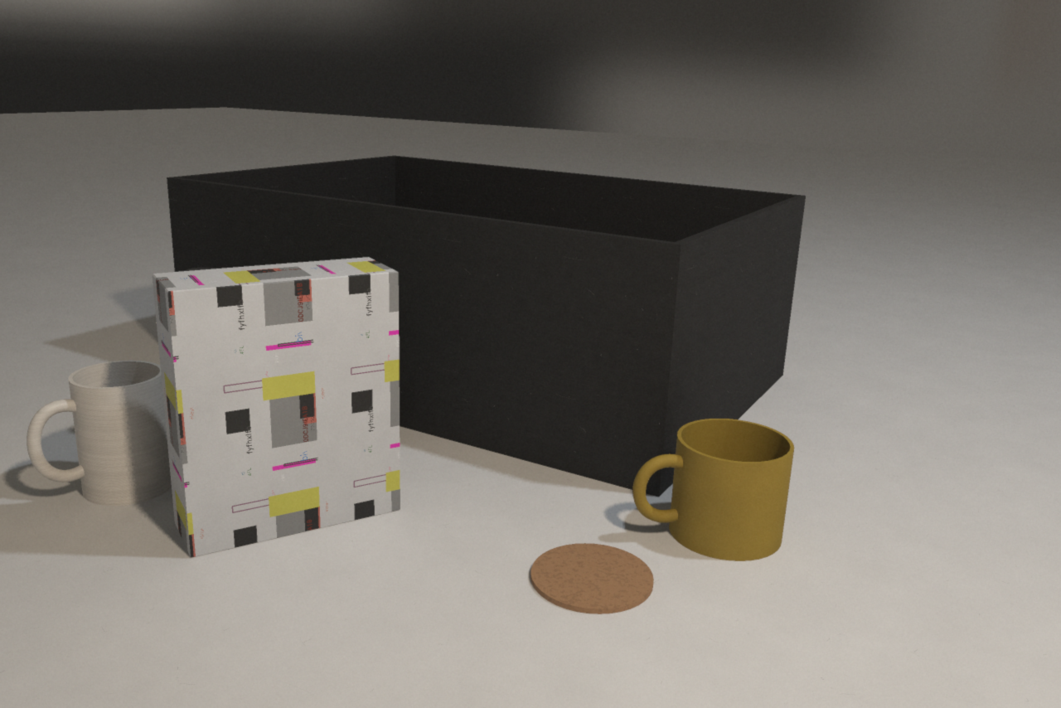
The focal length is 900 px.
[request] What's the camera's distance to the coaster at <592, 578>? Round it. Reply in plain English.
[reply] Its depth is about 64 cm.
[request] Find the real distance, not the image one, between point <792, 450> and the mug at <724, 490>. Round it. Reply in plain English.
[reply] ~6 cm
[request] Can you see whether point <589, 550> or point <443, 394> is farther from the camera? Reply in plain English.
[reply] It would be point <443, 394>.
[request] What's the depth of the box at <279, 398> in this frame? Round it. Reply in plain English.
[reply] The box at <279, 398> sits about 66 cm away.
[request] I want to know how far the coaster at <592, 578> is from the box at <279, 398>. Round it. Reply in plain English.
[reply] Looks like 26 cm.
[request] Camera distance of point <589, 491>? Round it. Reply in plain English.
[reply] Its depth is about 79 cm.
